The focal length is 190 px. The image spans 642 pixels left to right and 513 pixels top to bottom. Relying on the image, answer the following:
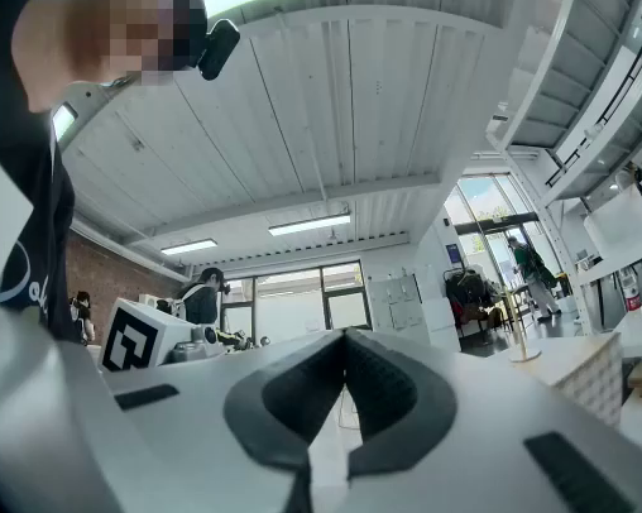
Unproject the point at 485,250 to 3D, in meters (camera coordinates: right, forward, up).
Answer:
(4.163, 3.823, 0.059)

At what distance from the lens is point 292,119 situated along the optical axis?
154.4cm

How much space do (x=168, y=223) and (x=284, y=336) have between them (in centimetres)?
310.3

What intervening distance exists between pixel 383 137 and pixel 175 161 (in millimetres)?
2372

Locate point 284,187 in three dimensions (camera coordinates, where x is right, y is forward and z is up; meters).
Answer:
(-0.488, 2.414, 0.899)

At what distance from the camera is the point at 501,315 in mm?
2790

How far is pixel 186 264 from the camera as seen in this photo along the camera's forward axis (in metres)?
4.473

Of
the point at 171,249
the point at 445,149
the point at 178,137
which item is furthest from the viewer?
the point at 171,249

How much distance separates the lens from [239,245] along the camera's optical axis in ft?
12.597

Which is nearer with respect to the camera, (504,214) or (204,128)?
(204,128)

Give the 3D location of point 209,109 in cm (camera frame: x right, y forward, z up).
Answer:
(-105.1, 132.6, 128.4)

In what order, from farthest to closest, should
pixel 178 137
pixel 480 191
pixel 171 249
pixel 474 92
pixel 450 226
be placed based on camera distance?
pixel 480 191, pixel 450 226, pixel 171 249, pixel 178 137, pixel 474 92

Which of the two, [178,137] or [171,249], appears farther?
[171,249]

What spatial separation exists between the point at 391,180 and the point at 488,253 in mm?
3713

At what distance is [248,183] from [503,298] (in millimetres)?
4887

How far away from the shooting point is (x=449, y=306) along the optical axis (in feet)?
9.504

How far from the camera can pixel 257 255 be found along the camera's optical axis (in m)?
4.379

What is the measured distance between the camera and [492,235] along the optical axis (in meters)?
3.933

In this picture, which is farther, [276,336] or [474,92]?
[276,336]

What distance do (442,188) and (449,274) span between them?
197.0 centimetres

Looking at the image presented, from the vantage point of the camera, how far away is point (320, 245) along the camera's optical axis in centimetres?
419.1

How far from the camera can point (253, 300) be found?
173.42 inches

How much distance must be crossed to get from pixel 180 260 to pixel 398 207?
490.1 cm
